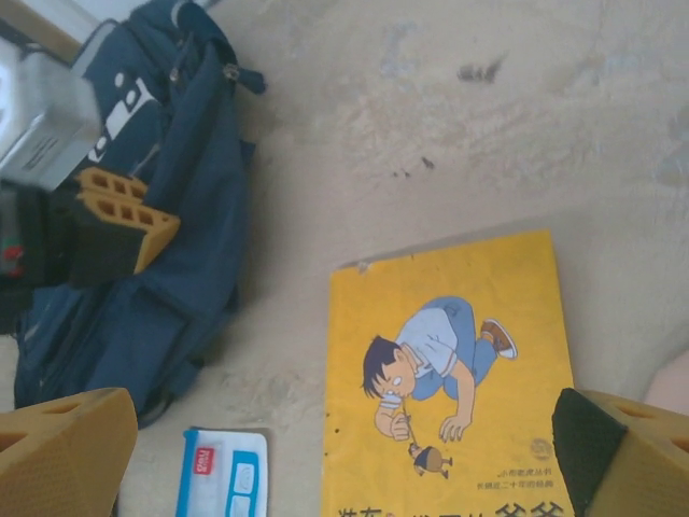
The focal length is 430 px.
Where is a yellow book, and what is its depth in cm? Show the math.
Location: (450, 371)
Edge pixels: (327, 374), (571, 374)
Size in the image = 571 - 327 = 244 px
Real size ≈ 14.0 cm
Distance = focal length * real size / size in the image = 430 * 14.0 / 244 = 24.7 cm
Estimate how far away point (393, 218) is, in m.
0.299
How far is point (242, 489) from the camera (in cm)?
29.1
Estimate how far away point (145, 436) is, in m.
0.360
